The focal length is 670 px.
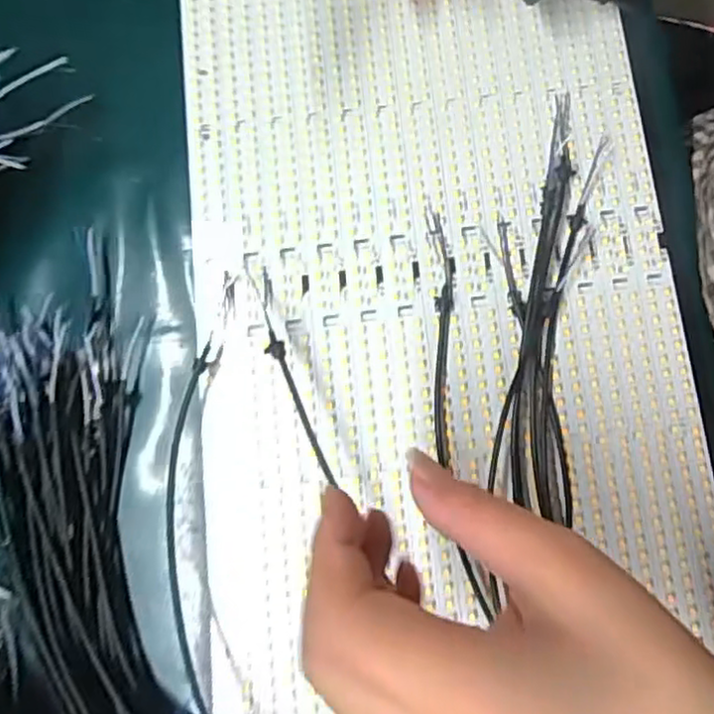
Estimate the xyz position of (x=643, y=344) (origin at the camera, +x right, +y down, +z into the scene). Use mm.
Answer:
(141, -6, 314)

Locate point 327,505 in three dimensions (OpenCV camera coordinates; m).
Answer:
(-0.007, 0.046, 0.234)

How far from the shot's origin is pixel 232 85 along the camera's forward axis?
1.141ft

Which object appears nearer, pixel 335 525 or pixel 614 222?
pixel 335 525

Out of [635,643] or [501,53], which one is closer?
[635,643]

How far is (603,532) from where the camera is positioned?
0.311 m

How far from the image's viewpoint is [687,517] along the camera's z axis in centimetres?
30.7

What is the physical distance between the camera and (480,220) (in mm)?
328

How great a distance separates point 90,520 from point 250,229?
0.530 feet

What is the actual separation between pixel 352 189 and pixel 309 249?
1.45 inches

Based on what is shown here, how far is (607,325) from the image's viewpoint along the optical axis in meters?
0.317

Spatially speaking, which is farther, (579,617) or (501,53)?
(501,53)

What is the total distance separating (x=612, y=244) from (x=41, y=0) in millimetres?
358

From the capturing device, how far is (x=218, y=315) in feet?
1.118

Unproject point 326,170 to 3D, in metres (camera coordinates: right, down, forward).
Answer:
(-0.014, -0.096, 0.338)

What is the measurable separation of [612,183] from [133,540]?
301 mm

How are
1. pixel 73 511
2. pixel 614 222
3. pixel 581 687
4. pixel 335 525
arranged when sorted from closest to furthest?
pixel 581 687
pixel 335 525
pixel 614 222
pixel 73 511

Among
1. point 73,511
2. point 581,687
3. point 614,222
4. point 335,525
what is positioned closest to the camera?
point 581,687

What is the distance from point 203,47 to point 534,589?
0.995 feet

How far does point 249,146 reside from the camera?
34.5 centimetres

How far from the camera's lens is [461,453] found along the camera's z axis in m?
0.321

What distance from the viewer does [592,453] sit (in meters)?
0.314

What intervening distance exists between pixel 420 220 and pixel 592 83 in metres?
0.119
